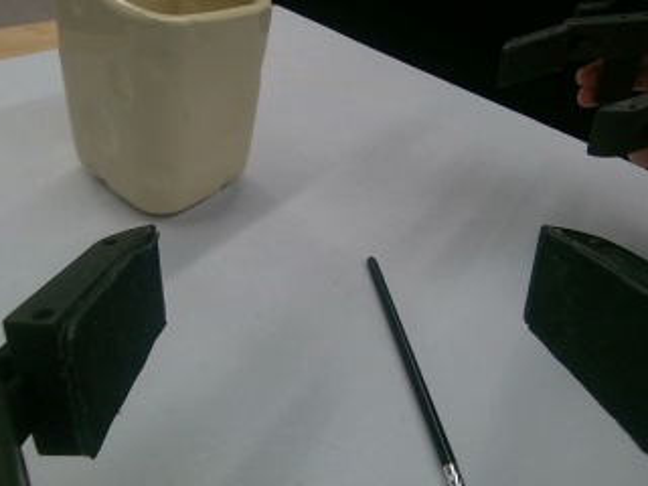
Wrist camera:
- Of the two, the cup and point (452, 169), which one is farther back? Reply in plain English.
- Of the cup and point (452, 169), the one with the larger depth is point (452, 169).
- How far is the pen from me, looking through this camera? Reply in plain English.
- The pen has a depth from the camera of 20.9cm.
